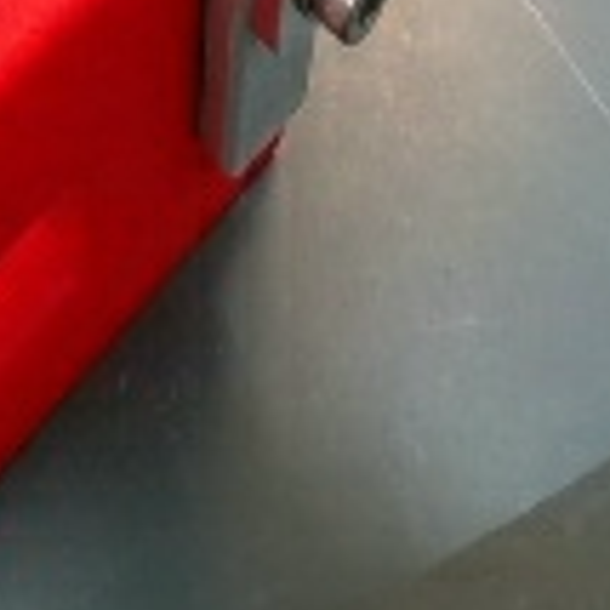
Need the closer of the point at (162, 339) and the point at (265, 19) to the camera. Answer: point at (265, 19)
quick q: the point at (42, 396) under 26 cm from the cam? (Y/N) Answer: Y
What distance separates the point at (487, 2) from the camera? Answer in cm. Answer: 19.7
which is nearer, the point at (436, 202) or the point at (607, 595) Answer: point at (607, 595)
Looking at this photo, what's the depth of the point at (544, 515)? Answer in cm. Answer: 14.4
